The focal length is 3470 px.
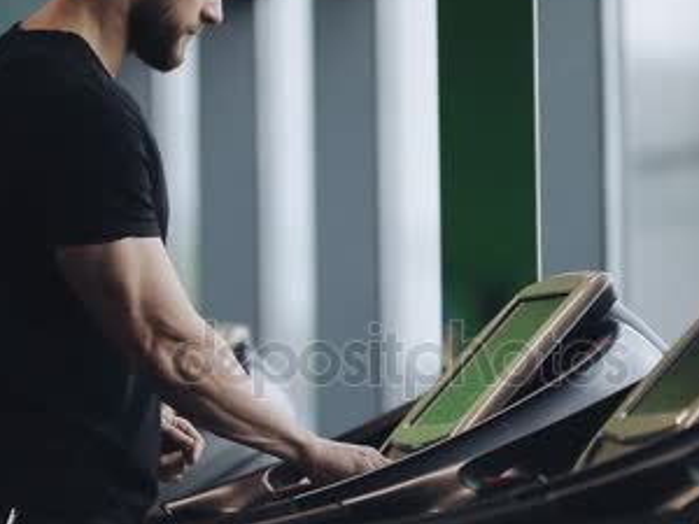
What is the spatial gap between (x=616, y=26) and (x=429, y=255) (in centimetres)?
179

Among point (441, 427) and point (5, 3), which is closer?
point (441, 427)

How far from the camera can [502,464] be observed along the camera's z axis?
3712 millimetres

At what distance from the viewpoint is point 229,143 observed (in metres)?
11.9

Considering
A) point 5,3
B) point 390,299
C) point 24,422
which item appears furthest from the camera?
point 5,3

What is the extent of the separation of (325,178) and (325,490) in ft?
23.6

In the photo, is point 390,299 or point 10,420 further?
point 390,299

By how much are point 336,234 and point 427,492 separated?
729cm

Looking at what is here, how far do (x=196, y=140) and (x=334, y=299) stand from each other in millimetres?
1452

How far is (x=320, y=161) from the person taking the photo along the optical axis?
10.8m

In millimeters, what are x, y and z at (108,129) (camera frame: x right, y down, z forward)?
(-250, -138, 3595)

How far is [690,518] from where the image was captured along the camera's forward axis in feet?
7.11

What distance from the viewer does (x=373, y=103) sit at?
35.0 feet

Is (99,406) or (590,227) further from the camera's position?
(590,227)

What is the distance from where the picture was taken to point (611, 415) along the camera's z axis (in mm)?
3657

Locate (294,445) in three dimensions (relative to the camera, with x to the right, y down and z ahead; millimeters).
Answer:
(-58, 196, 3703)

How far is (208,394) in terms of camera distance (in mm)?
3622

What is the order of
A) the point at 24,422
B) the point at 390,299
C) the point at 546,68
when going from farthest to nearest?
1. the point at 390,299
2. the point at 546,68
3. the point at 24,422

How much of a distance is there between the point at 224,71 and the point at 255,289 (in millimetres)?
762

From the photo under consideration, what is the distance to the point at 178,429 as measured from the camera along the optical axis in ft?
14.5

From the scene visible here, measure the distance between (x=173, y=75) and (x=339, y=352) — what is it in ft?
6.48

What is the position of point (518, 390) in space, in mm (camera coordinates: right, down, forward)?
(200, 152, 4109)

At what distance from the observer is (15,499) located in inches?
142
